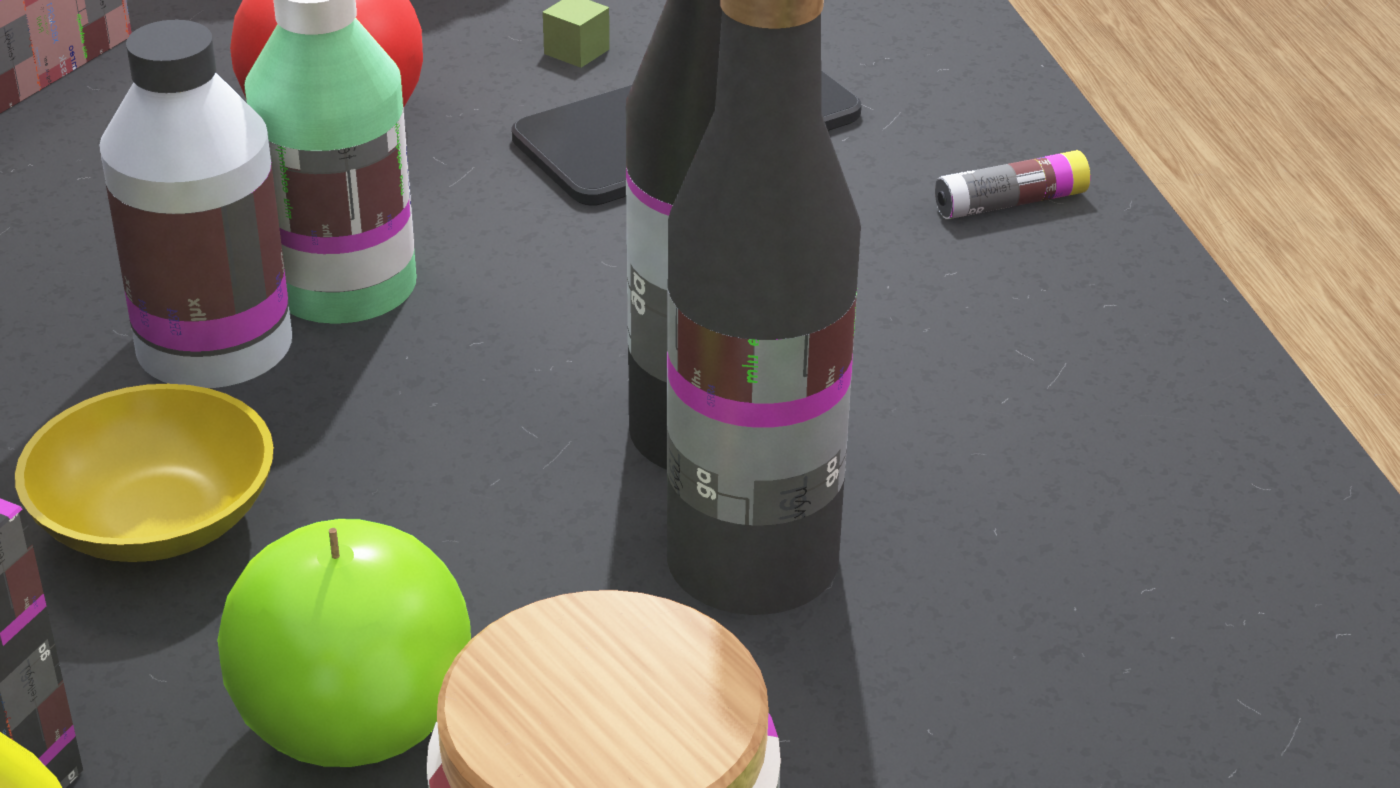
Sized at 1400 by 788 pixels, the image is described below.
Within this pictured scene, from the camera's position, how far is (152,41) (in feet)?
2.616

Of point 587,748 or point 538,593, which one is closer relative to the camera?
point 587,748

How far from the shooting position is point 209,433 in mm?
814

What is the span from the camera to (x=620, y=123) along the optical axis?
0.998 metres

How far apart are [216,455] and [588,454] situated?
134 millimetres

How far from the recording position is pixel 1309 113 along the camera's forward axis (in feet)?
8.076

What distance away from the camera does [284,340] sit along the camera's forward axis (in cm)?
87.0

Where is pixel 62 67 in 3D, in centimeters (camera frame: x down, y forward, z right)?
(-15.1, 103.8, -29.4)

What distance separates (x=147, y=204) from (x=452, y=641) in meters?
0.227

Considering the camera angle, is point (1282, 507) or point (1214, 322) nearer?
point (1282, 507)

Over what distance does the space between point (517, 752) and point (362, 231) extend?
1.210ft

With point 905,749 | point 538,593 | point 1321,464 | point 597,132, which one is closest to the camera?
point 905,749

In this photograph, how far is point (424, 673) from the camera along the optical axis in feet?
2.200

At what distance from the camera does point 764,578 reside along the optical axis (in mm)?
750

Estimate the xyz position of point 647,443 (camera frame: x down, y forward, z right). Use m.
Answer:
(0.018, 0.821, -0.019)

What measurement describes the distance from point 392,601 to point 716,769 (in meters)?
0.164

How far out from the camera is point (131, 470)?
31.88 inches
